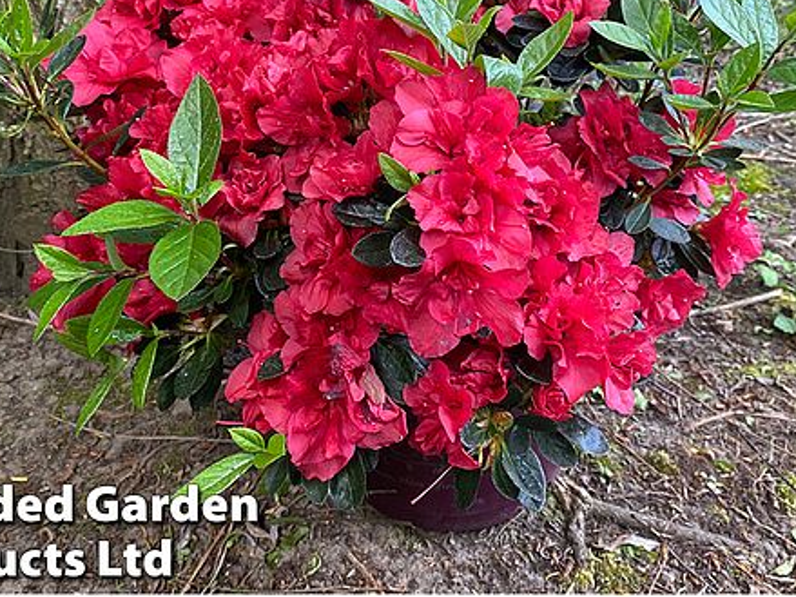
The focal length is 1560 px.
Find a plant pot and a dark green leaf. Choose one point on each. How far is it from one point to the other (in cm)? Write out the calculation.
Plant pot: at (434, 496), depth ~ 130.0 cm
Dark green leaf: at (124, 218), depth ~ 103.8 cm
Offset across the image ~ 33.2 cm
Depth offset = 130.0 - 103.8 = 26.2 cm
Distance = sqrt(offset across the image**2 + depth offset**2) = sqrt(33.2**2 + 26.2**2) = 42.3 cm
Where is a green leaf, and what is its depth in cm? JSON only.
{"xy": [194, 137], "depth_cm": 105.8}
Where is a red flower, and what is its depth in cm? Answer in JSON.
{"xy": [452, 120], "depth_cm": 102.6}
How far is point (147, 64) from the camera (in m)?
1.224
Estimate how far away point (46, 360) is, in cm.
159.3
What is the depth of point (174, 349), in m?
1.203
